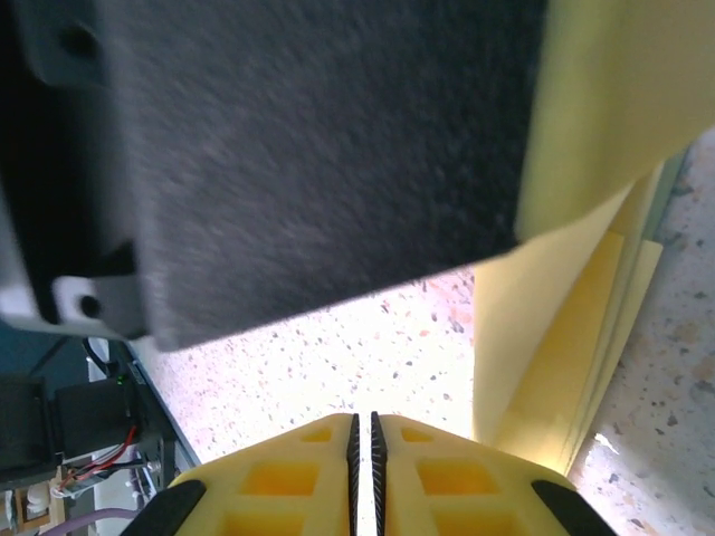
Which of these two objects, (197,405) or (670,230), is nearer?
(670,230)

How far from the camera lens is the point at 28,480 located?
13.26 inches

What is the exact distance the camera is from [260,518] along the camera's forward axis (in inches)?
2.22

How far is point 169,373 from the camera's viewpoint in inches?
13.68

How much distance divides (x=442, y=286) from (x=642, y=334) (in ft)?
0.168

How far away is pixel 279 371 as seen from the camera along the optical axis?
8.05 inches

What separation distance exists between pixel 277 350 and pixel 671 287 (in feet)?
0.522

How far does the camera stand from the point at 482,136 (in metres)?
0.032

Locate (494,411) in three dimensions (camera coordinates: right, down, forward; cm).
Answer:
(3.6, 3.7, 11.5)

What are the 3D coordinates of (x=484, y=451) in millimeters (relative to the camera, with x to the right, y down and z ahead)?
(20, 29, 70)

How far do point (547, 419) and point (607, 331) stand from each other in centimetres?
2.7

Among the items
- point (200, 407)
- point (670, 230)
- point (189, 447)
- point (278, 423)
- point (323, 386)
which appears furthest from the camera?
point (189, 447)

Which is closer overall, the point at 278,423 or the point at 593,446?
the point at 593,446

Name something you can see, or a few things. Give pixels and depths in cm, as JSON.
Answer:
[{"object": "paper", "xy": [581, 336], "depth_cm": 9.6}]

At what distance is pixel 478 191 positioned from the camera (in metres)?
0.034

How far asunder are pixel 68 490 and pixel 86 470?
0.019m

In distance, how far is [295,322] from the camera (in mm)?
190

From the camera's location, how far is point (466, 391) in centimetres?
12.2
